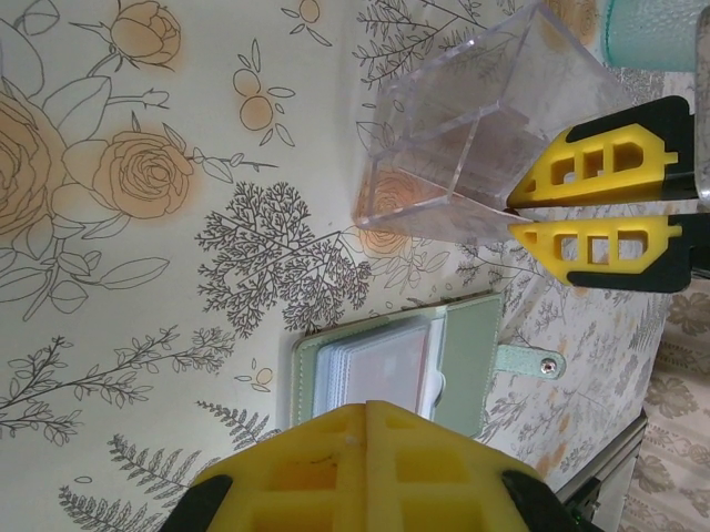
For my depth test, please say which of the surface at (111, 262) and the teal cup located at (655, 28) is the farther object.
the teal cup located at (655, 28)
What is the distance between the surface at (293, 450) and the teal cup located at (655, 28), measured point to point? (Unit: centimeters)
approx. 33.5 cm
Which has the larger depth value, the surface at (266, 370) or the surface at (99, 401)?
the surface at (266, 370)
What's the distance from my viewpoint to the surface at (656, 507)? (Unit: centimeters)
approx. 71.4 cm
how far away is the surface at (517, 231) from the camera in this shot
(Unit: centimeters)
approx. 18.0 cm
Checking: how far is the surface at (672, 494) from my camera right now? (Unit: centimeters)
approx. 69.5 cm
what is distance of the surface at (293, 450) to the camera
(Unit: centimeters)
approx. 7.1 cm
